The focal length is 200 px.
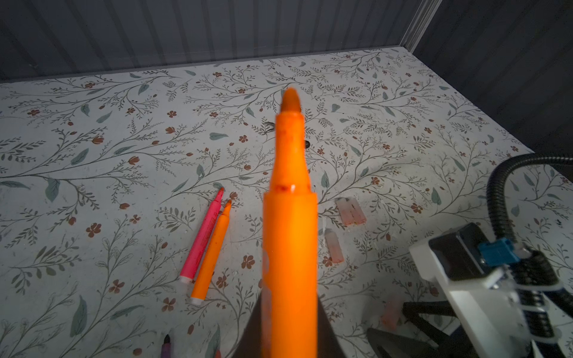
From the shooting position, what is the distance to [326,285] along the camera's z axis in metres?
0.253

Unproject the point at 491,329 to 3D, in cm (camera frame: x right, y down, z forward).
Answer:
(14.6, 10.1, 14.4)

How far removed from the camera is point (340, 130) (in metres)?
0.408

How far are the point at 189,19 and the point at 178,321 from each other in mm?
524

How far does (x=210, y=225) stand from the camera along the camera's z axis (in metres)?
0.263

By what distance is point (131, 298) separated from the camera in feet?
0.727

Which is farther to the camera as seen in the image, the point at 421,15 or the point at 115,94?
the point at 421,15

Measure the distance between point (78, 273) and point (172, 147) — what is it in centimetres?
19.0

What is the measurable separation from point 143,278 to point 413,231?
36.8 centimetres

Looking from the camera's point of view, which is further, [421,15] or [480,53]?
[421,15]

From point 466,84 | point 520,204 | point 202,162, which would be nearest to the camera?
point 202,162

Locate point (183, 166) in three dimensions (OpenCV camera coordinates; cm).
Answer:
(-16.4, -1.8, 31.9)

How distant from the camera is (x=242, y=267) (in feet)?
0.829

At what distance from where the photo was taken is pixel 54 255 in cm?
23.4

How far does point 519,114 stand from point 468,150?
0.230 meters

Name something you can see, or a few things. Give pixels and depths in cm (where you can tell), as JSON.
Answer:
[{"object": "pink pen", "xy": [203, 239], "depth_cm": 25.2}, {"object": "purple pen", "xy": [166, 348]}, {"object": "desk", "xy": [92, 124], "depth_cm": 34.0}, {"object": "orange pen", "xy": [289, 232]}]

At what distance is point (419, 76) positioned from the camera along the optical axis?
1.858 feet

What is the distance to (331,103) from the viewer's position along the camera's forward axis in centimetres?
45.2
